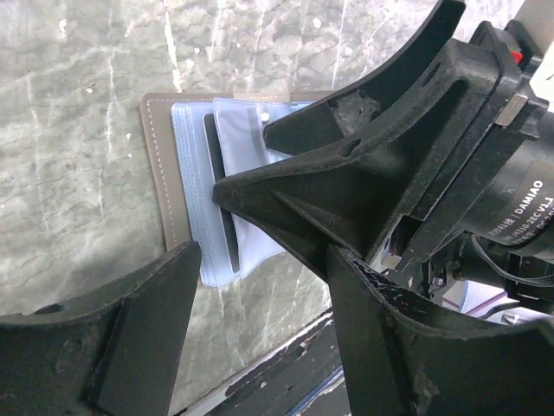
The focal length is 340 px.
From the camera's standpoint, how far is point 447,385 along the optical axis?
0.186 feet

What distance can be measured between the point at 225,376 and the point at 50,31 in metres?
0.210

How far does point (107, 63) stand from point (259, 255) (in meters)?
0.136

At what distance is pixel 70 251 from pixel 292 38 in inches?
7.32

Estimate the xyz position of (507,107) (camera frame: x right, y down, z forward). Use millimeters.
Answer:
(62, -27, 89)

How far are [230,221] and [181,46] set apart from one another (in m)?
0.098

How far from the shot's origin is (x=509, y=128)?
9.6 centimetres

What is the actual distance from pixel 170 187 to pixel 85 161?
0.141 ft

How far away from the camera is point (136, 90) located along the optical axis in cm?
16.4

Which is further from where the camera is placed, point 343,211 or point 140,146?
point 140,146

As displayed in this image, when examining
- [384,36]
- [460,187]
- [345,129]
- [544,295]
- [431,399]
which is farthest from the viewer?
[544,295]

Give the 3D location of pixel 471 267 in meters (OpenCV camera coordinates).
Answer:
(0.246, 0.072, 0.423)

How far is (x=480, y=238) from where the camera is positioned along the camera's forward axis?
42.9cm

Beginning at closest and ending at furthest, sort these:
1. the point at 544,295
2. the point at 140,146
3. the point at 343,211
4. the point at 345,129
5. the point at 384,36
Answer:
the point at 343,211 → the point at 140,146 → the point at 345,129 → the point at 384,36 → the point at 544,295

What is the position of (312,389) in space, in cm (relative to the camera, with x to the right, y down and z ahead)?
(3.0, 15.1, 28.4)

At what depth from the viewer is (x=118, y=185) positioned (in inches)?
6.43

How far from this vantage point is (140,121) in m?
0.167

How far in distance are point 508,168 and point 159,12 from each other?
0.560 feet

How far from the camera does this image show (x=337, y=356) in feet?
1.002

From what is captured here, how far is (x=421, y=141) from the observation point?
0.104 meters

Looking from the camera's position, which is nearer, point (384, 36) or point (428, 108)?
point (428, 108)

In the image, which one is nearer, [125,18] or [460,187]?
[460,187]

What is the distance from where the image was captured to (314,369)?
28.5cm
